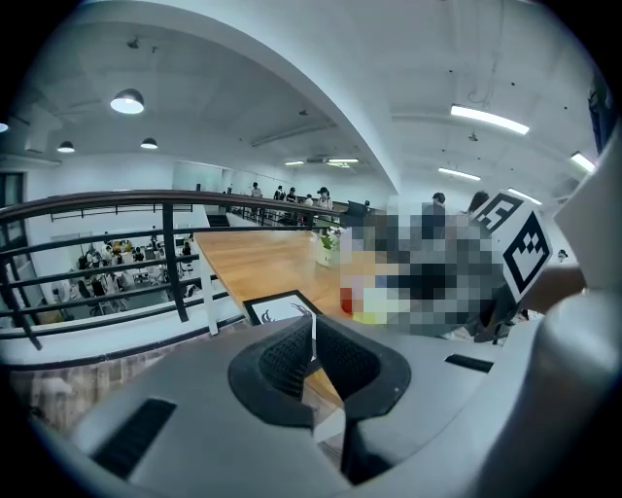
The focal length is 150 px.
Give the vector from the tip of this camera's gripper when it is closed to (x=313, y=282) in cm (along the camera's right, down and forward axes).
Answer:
(-0.3, 6.8, 37.8)

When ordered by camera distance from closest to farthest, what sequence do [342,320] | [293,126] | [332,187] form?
[342,320] < [293,126] < [332,187]

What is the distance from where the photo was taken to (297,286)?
1.454 feet

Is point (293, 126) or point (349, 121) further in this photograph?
point (293, 126)

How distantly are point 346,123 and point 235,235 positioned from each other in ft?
6.316

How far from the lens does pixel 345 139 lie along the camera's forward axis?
396.3 cm

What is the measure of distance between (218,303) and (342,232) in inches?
49.53

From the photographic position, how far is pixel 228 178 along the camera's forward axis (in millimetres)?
5298

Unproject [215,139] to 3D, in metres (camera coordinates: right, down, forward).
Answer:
(-3.392, -3.768, 3.916)

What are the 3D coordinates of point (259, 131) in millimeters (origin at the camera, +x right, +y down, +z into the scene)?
(-1855, -4034, 4207)

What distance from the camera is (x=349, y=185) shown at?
5.569 meters

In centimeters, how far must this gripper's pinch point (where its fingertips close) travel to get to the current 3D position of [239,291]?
32.3

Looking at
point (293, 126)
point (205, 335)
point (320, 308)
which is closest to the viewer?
point (320, 308)

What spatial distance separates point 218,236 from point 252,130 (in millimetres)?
5494

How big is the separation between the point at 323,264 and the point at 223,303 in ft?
3.607

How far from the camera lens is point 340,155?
16.956ft

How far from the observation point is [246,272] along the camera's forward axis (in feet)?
1.475

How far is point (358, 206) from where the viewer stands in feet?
5.608

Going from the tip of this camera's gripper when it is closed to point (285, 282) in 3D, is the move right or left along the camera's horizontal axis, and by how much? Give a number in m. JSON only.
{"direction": "left", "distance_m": 0.092}

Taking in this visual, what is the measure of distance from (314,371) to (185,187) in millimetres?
6563

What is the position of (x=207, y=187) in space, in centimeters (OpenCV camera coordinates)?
(-411.5, -235.0, 484.2)

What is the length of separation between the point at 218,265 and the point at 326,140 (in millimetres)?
5361

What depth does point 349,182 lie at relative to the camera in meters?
5.565

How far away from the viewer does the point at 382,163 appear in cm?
273.0

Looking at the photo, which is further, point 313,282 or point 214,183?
point 214,183

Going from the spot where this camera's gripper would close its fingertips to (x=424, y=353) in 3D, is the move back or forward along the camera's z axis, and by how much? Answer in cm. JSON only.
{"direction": "back", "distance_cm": 6.4}

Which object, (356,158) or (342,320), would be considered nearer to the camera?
(342,320)
